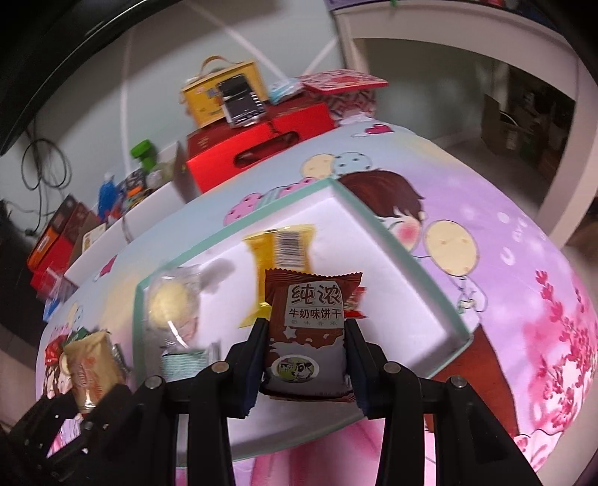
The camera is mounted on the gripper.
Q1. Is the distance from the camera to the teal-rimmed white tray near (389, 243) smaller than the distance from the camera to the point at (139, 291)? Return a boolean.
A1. True

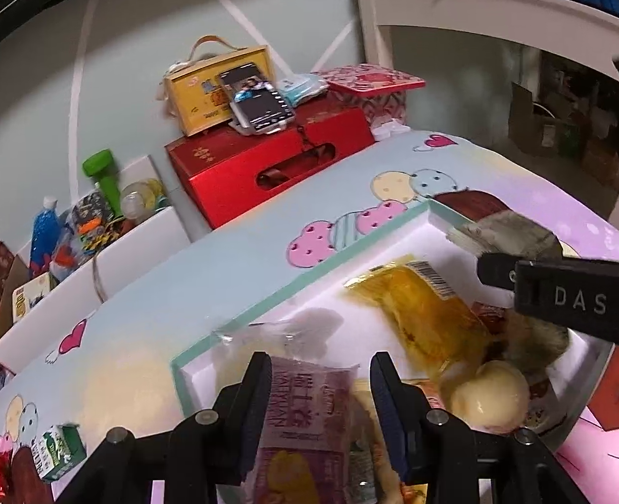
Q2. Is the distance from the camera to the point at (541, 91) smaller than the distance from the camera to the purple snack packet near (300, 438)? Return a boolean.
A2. False

